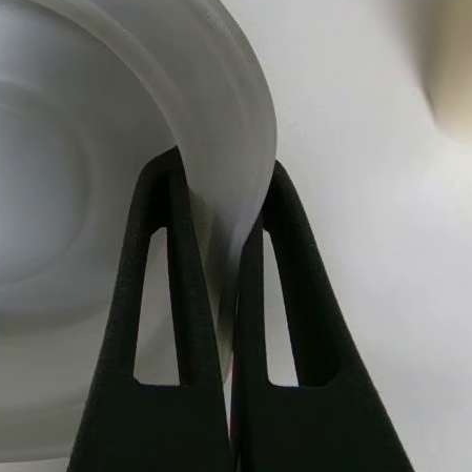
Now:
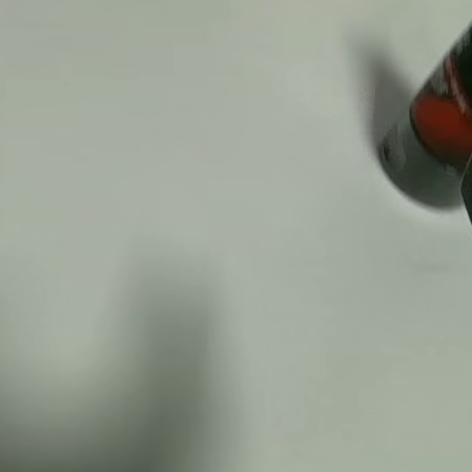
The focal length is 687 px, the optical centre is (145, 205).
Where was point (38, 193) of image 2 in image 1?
out of view
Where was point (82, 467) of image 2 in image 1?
out of view
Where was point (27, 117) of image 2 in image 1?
out of view
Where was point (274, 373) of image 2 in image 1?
out of view
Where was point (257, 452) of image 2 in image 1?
out of view
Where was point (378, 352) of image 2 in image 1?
out of view
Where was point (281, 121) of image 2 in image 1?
out of view
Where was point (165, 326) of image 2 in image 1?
out of view
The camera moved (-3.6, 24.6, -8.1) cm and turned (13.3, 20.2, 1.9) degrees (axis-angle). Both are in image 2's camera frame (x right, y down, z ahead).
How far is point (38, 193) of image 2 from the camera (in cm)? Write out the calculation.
Same point in image 1: out of view, so can't triangulate
Estimated depth ~ 25.4 cm
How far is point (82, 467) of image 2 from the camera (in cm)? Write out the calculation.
Same point in image 1: out of view, so can't triangulate
Estimated depth ~ 20.4 cm
